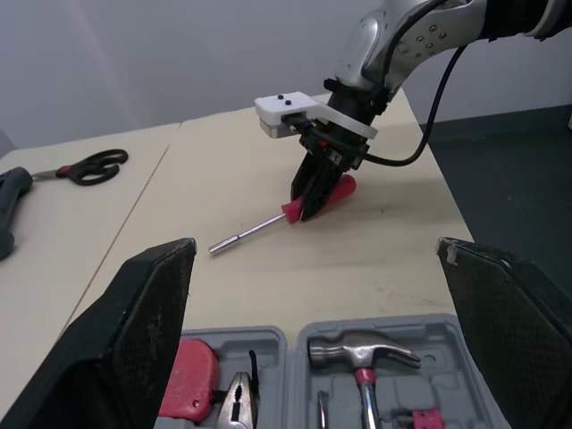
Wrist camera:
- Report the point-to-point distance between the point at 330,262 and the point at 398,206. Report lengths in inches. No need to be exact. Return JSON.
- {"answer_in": 4}
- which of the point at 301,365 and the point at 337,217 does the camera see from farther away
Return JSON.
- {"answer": "point at 337,217"}
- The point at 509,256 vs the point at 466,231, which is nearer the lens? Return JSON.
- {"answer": "point at 509,256"}
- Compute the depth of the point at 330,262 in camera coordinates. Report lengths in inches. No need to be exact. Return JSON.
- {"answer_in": 13}
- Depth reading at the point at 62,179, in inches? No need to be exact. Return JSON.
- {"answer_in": 23}
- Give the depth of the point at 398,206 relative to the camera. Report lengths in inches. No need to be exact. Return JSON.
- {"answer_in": 14}
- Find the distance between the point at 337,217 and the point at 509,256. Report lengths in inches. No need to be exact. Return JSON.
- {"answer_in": 12}
